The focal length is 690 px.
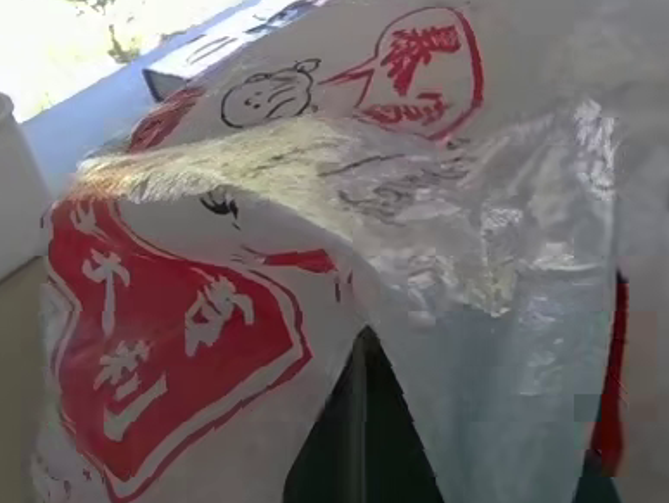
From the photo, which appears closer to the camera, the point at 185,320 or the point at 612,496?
the point at 612,496

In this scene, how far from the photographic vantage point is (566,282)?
66 mm

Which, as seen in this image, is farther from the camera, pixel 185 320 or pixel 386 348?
pixel 185 320

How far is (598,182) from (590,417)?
0.03 meters

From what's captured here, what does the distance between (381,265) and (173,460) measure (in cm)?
9.3

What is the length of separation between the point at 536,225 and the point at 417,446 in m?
0.03

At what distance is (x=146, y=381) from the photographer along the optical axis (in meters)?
0.15

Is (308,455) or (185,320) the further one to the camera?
(185,320)

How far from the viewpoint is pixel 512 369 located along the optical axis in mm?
63

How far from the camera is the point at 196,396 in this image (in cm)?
14.3

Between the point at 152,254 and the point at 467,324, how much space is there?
8.6 cm

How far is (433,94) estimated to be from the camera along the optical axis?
0.532 feet

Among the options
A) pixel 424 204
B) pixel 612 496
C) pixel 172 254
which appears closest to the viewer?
pixel 612 496

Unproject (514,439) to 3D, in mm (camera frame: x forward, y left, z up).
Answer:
(60, -16, -17)

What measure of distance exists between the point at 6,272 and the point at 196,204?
375mm

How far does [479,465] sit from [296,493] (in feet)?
0.06

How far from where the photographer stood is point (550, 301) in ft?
0.21

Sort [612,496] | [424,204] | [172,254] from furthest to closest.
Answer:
1. [172,254]
2. [424,204]
3. [612,496]

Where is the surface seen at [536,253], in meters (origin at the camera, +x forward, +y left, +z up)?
(0.071, -0.021, 0.000)

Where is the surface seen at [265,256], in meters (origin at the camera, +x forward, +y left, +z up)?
(0.112, 0.011, -0.001)

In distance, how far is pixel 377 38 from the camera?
6.74 inches

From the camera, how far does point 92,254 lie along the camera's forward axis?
0.15m

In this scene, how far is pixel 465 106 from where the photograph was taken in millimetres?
159
